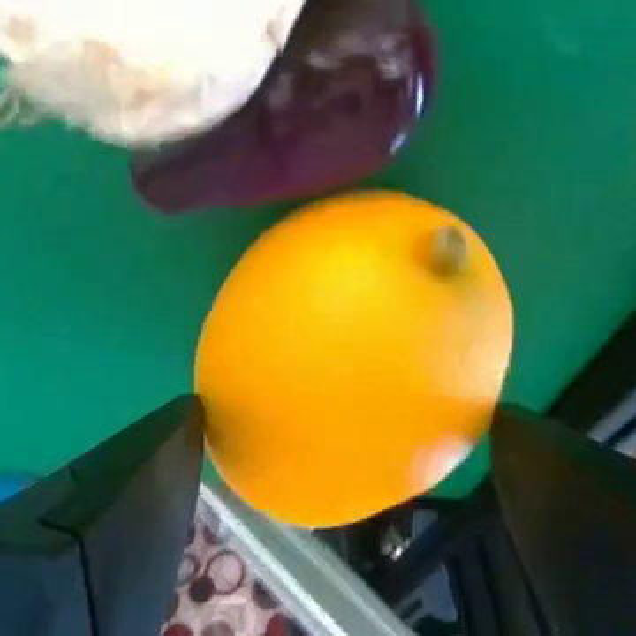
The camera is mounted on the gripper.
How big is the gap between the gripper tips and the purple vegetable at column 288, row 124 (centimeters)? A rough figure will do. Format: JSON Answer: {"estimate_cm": 6}
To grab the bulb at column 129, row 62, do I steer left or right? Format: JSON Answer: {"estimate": "left"}
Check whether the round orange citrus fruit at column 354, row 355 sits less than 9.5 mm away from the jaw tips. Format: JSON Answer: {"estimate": false}
